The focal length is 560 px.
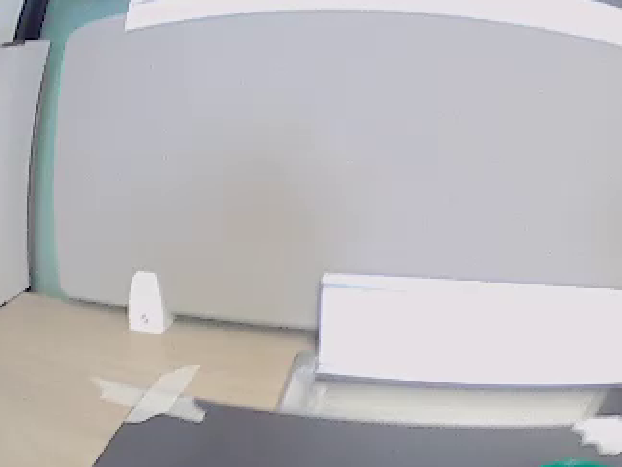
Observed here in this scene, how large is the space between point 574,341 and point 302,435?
26.9cm

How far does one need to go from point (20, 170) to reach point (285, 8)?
16.38 inches

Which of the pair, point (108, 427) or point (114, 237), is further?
point (114, 237)

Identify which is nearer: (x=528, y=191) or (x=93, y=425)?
(x=93, y=425)

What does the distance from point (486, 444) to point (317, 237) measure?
0.236 metres

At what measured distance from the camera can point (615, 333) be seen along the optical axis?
44.7 centimetres

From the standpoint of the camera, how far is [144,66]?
48.7 cm

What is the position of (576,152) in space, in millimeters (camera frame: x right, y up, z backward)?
(232, 75, -436)

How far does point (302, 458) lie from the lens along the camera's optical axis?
0.345 meters

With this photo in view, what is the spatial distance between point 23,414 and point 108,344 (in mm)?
163

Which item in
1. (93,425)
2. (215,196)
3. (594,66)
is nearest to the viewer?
(93,425)

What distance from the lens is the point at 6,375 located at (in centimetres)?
39.4

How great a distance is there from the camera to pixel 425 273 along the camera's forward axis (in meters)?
0.486

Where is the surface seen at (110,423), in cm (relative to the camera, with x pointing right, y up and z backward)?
(-16.8, -14.3, -36.0)

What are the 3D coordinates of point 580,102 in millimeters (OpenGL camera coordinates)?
(233, 121, -425)

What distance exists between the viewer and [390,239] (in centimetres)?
48.4

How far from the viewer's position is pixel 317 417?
0.395 metres

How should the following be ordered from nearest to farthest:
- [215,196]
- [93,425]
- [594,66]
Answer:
[93,425]
[594,66]
[215,196]

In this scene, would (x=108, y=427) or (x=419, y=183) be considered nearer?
(x=108, y=427)

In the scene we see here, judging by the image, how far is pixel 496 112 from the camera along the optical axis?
442 mm

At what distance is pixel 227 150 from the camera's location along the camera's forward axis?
49.1 centimetres

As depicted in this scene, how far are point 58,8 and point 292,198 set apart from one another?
486mm

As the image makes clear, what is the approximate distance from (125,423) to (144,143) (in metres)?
0.273
